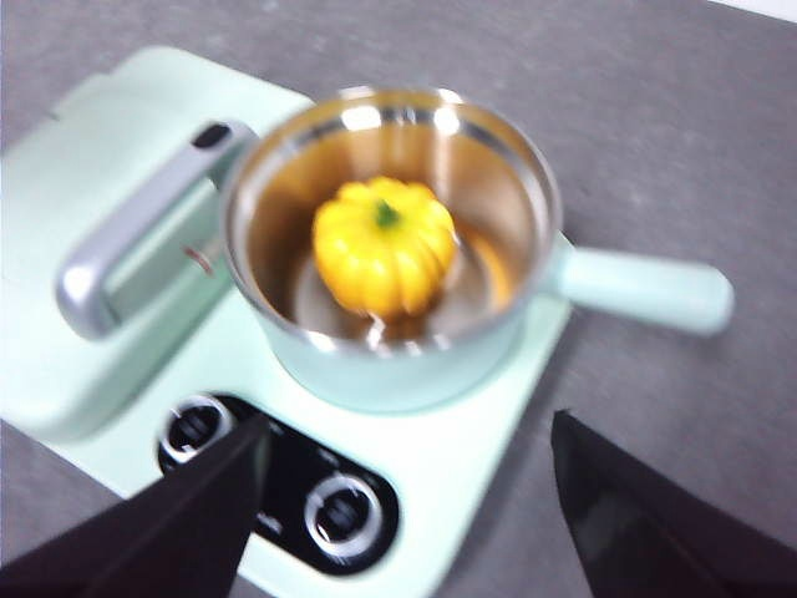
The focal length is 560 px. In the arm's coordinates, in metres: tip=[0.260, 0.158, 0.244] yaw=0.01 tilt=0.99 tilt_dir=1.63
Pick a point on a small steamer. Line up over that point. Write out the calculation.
Small steamer: pixel (385, 360)
Spot straight below the gripper: (436, 571)
Offset right in the image ≈ -0.017 m
Offset up in the image ≈ 0.065 m
Image right, in the arm's axes = (cos(yaw), sin(yaw)) = (cos(0.01), sin(0.01)) = (1.000, 0.010)
Image up, in the arm's axes = (-sin(yaw), cos(yaw)) = (-0.010, 1.000)
Move = offset right × image right + offset up × image up = -0.017 × (1.000, 0.010) + 0.065 × (-0.010, 1.000) = (-0.018, 0.065) m
Goal = tip + move = (0.260, 0.158) + (-0.018, 0.065) = (0.242, 0.223) m
Length of the move = √((-0.018)² + 0.065²) = 0.067 m
Already lined up (within 0.02 m)? 0.067 ≥ 0.02, so no
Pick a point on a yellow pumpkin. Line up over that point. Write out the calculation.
Yellow pumpkin: pixel (382, 247)
Spot straight below the gripper: (436, 571)
Offset right in the image ≈ -0.023 m
Offset up in the image ≈ 0.142 m
Image right, in the arm's axes = (cos(yaw), sin(yaw)) = (cos(0.01), sin(0.01)) = (1.000, 0.010)
Image up, in the arm's axes = (-sin(yaw), cos(yaw)) = (-0.010, 1.000)
Move = offset right × image right + offset up × image up = -0.023 × (1.000, 0.010) + 0.142 × (-0.010, 1.000) = (-0.024, 0.142) m
Goal = tip + move = (0.260, 0.158) + (-0.024, 0.142) = (0.236, 0.300) m
Length of the move = √((-0.024)² + 0.142²) = 0.144 m
Already lined up (within 0.02 m)? 0.144 ≥ 0.02, so no
